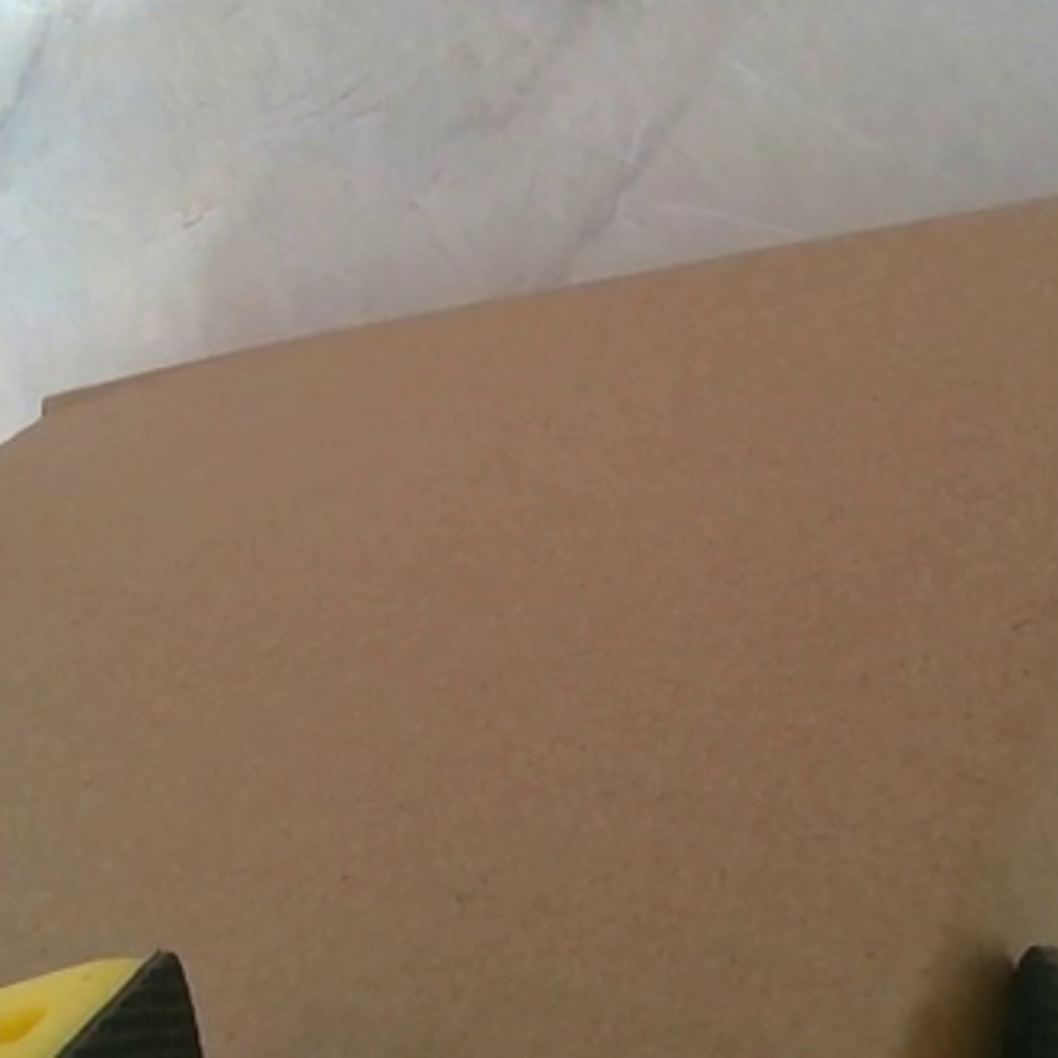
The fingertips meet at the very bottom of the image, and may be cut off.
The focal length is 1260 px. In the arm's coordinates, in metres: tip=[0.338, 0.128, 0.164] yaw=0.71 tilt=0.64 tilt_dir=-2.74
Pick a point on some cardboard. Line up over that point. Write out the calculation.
Cardboard: at (599, 704)
Going straight down, the gripper lands at: (599, 1024)
Gap right in the picture ≈ -0.020 m
Gap up in the picture ≈ 0.011 m
Picture right, in the arm's axes = (cos(yaw), sin(yaw)) = (cos(0.71), sin(0.71)) = (0.758, 0.652)
Picture up, in the arm's axes = (-sin(yaw), cos(yaw)) = (-0.652, 0.758)
Move = gap right · picture right + gap up · picture up = -0.020 · (0.758, 0.652) + 0.011 · (-0.652, 0.758) = (-0.022, -0.005) m
Goal = tip + move = (0.338, 0.128) + (-0.022, -0.005) = (0.316, 0.123) m
Length of the move = √((-0.022)² + (-0.005)²) = 0.023 m
Already lined up (within 0.02 m)? 0.023 ≥ 0.02, so no
